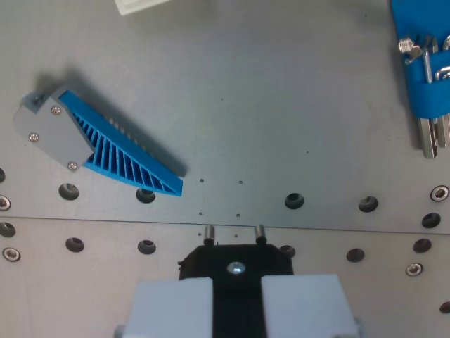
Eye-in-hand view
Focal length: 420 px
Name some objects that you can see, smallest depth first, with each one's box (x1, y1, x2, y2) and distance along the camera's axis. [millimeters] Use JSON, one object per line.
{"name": "blue tool holder", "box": [392, 0, 450, 119], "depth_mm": 325}
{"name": "blue tool holder", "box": [59, 91, 183, 196], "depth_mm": 356}

